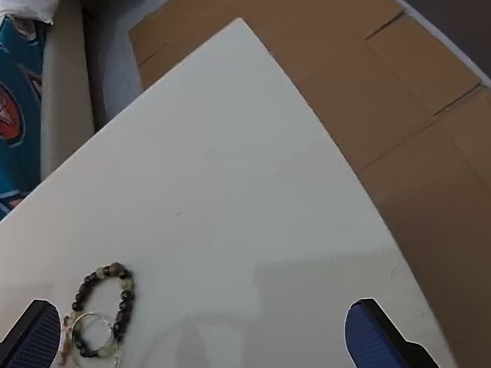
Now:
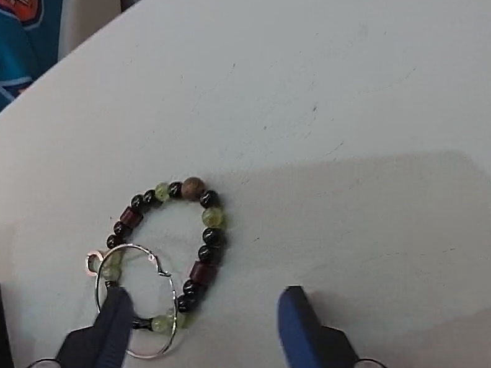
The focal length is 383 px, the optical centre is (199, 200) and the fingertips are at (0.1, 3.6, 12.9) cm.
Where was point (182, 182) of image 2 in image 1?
[110, 265]
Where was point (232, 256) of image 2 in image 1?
[138, 307]
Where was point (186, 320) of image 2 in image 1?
[119, 349]
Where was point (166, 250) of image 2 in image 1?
[105, 310]
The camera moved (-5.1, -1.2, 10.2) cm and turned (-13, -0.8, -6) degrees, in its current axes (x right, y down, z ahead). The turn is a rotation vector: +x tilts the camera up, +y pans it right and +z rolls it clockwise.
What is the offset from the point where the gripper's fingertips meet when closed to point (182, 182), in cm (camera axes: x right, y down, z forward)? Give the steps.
In image 1: (110, 265)
Lens distortion: small
With the camera's turn undone = (110, 265) rotated by (13, 0.8, 6) degrees = (115, 168)
Parallax in x = 115 − 182 = -67 px
Pixels from centre = 115 − 199 = -84 px
Depth = (focal length × move right − pixels from centre × move ahead) / parallax = (383 × (-5.1) − (-84) × 10.2) / (-67) = (-1953.3 − (-856.8)) / (-67) = -1096.5 / (-67) = 16.4 cm
Right of the camera = (x − centre x) × depth / focal length = (182 − 199) × 16.4 / 383 = -0.7 cm
Down from the camera = (y − centre y) × depth / focal length = (182 − 200) × 16.4 / 383 = -0.8 cm
Offset = (right, down, depth) − fingertips = (-0.7, -0.8, 16.4) − (0.1, 3.6, 12.9) = (-0.8, -4.4, 3.5) cm
Would closing now pinch that exact spot? no
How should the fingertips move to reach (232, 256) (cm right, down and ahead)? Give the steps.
In image 1: (138, 307)
Lens distortion: small
With the camera's turn undone = (138, 307) rotated by (13, 0.8, 6) degrees = (139, 211)
Parallax in x = 139 − 232 = -93 px
Pixels from centre = 139 − 199 = -60 px
Depth = (focal length × move right − pixels from centre × move ahead) / parallax = (383 × (-5.1) − (-60) × 10.2) / (-93) = (-1953.3 − (-612)) / (-93) = -1341.3 / (-93) = 14.4 cm
Right of the camera = (x − centre x) × depth / focal length = (232 − 199) × 14.4 / 383 = 1.2 cm
Down from the camera = (y − centre y) × depth / focal length = (256 − 200) × 14.4 / 383 = 2.1 cm
Offset = (right, down, depth) − fingertips = (1.2, 2.1, 14.4) − (0.1, 3.6, 12.9) = (1.1, -1.5, 1.5) cm
Would closing now pinch that exact spot? no
